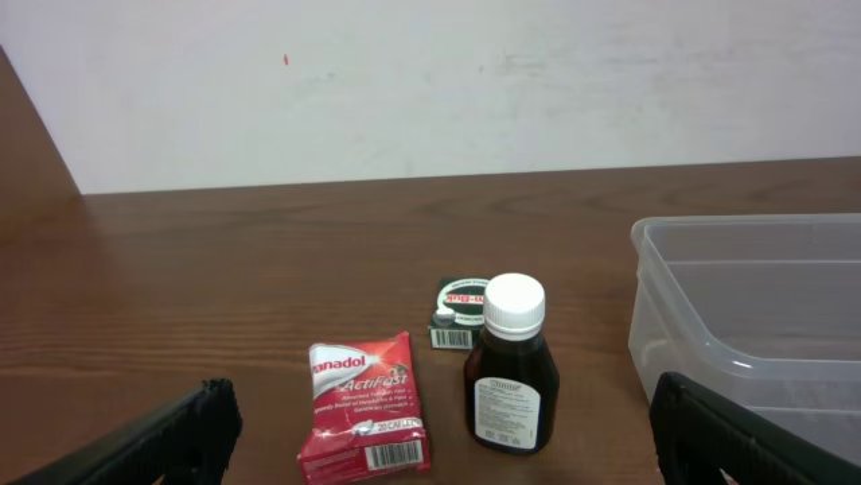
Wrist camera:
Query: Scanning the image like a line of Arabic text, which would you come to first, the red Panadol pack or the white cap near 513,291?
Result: the white cap
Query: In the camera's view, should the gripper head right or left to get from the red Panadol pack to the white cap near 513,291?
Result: right
